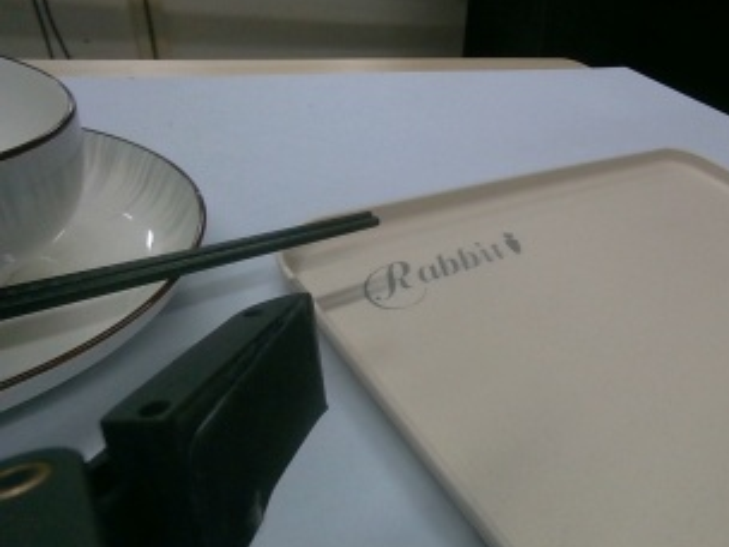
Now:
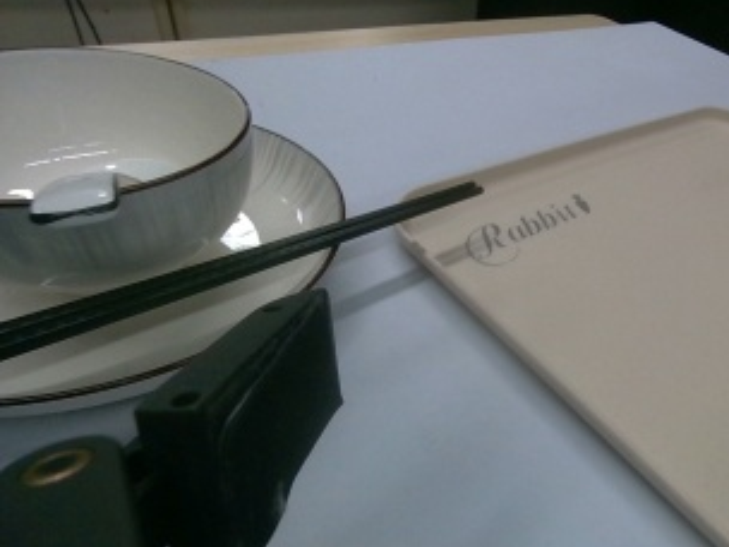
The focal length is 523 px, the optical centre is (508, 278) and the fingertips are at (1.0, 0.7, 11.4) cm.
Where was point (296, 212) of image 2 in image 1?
[146, 234]
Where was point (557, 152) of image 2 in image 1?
[492, 186]
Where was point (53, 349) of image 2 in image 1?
out of view
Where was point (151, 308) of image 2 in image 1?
out of view
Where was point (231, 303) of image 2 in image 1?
[33, 345]
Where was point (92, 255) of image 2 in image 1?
out of view
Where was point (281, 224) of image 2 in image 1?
[124, 246]
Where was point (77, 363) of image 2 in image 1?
out of view
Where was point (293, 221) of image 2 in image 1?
[140, 244]
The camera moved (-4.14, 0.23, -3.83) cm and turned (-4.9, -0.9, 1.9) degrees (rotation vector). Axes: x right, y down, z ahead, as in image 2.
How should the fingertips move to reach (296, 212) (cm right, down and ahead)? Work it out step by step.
In image 1: (146, 234)
Lens distortion: small
Corrected for the turn = (146, 234) rotated by (4.9, 0.9, -1.9) degrees = (153, 201)
Parallax in x = 153 - 296 = -143 px
Pixels from centre = 153 - 508 = -355 px
Depth = (focal length × move right - pixels from centre × move ahead) / parallax = (523 × (-4.14) - (-355) × (-3.83)) / (-143) = (-2165.22 - 1359.65) / (-143) = -3524.87 / (-143) = 24.6 cm
Right of the camera = (x - centre x) × depth / focal length = (296 - 508) × 24.6 / 523 = -10.0 cm
Down from the camera = (y - centre y) × depth / focal length = (212 - 278) × 24.6 / 523 = -3.1 cm
Offset = (right, down, depth) - fingertips = (-10.0, -3.1, 24.6) - (1.0, 0.7, 11.4) = (-11.0, -3.8, 13.2) cm
Between the fingers? no
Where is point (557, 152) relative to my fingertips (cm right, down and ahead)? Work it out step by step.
In image 1: (492, 186)
Lens distortion: small
Corrected for the turn = (492, 186) rotated by (4.9, 0.9, -1.9) degrees = (496, 140)
Parallax in x = 496 - 557 = -61 px
Pixels from centre = 496 - 508 = -12 px
Depth = (focal length × move right - pixels from centre × move ahead) / parallax = (523 × (-4.14) - (-12) × (-3.83)) / (-61) = (-2165.22 - 45.96) / (-61) = -2211.18 / (-61) = 36.2 cm
Right of the camera = (x - centre x) × depth / focal length = (557 - 508) × 36.2 / 523 = 3.4 cm
Down from the camera = (y - centre y) × depth / focal length = (152 - 278) × 36.2 / 523 = -8.7 cm
Offset = (right, down, depth) - fingertips = (3.4, -8.7, 36.2) - (1.0, 0.7, 11.4) = (2.4, -9.4, 24.8) cm
Between the fingers? no
